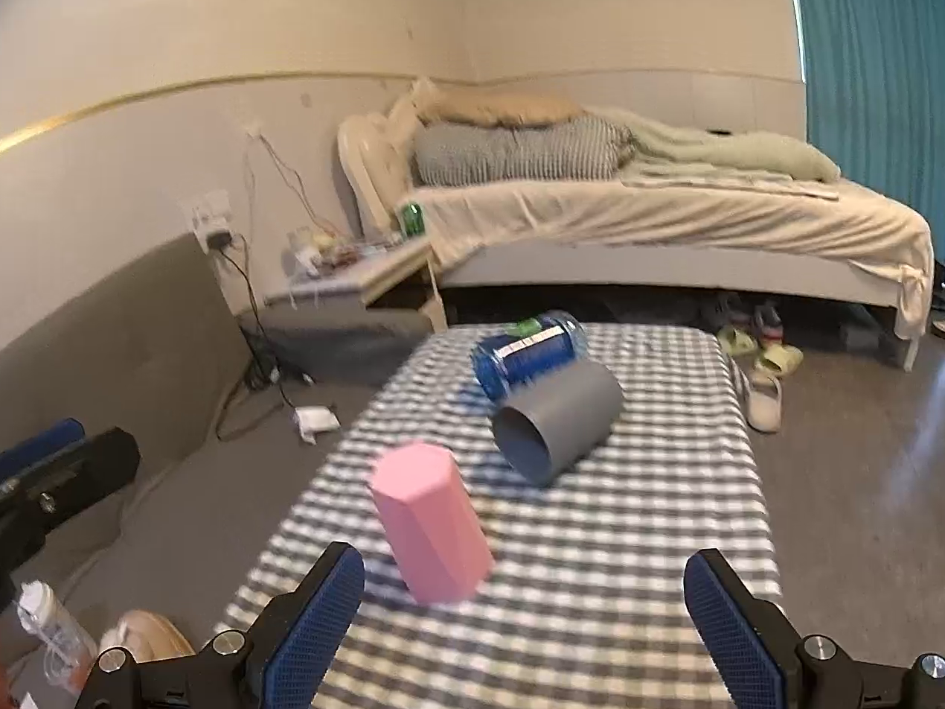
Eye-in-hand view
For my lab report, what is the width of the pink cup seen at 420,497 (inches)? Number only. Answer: 2.2
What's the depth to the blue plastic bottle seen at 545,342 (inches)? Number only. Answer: 18.4
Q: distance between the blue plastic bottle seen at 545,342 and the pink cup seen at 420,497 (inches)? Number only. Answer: 10.4
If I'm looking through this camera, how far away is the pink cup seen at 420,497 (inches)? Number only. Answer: 9.7
